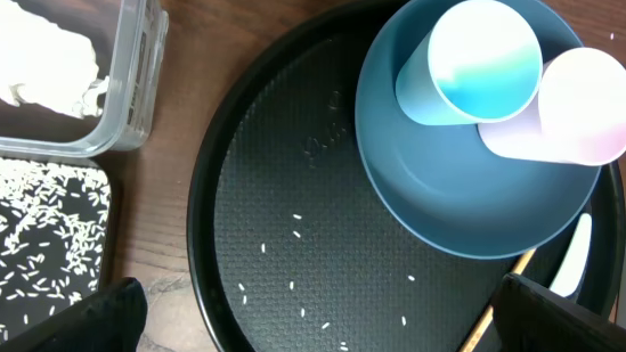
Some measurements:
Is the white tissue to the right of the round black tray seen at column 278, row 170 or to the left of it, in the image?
left

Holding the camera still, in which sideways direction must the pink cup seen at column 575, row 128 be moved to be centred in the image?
left

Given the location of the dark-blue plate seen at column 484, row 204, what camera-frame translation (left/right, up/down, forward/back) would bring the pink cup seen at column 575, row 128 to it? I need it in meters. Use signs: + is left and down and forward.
+0.028, +0.056, +0.069

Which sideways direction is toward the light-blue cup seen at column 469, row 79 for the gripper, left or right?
right

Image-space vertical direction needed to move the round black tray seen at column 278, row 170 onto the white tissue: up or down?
up

